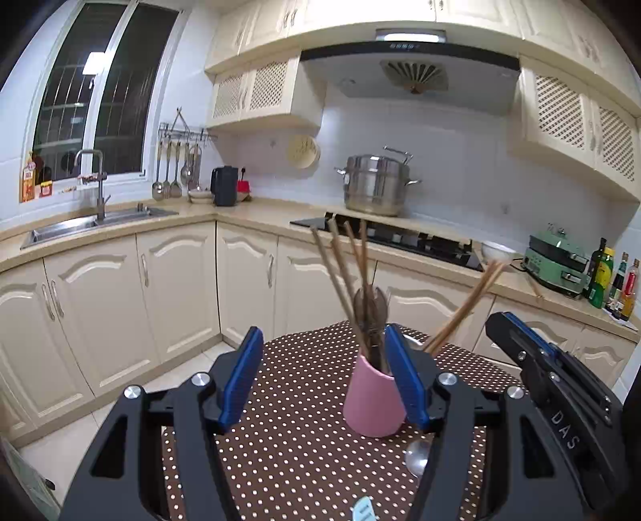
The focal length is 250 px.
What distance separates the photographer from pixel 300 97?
107.9 cm

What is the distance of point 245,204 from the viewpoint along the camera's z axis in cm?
141.6

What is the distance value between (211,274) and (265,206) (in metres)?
0.527

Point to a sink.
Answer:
(80, 225)

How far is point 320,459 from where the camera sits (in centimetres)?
20.6

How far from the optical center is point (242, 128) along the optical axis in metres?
1.403

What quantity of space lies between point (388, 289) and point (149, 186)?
1486mm

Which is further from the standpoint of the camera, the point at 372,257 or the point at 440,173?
the point at 440,173

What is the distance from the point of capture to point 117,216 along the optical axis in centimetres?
89.0

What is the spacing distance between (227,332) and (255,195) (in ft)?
3.209

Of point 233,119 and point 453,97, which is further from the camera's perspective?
point 233,119

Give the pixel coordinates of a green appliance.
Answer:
(557, 261)

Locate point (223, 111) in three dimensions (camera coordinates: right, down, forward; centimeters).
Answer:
(-64.5, -102.0, 127.7)

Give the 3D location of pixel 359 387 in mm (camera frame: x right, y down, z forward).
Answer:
(38, 124, 233)

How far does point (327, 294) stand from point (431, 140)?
3.084 feet

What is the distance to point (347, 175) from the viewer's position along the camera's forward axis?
971 millimetres

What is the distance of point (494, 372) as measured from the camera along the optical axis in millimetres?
347

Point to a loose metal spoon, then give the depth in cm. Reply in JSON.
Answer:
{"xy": [417, 461], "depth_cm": 19.2}

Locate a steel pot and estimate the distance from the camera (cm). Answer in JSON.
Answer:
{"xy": [377, 184], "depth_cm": 92.6}

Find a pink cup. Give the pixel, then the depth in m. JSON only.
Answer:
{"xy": [373, 405], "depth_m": 0.224}

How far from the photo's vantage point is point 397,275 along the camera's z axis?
0.754m

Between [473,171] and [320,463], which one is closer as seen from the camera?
[320,463]
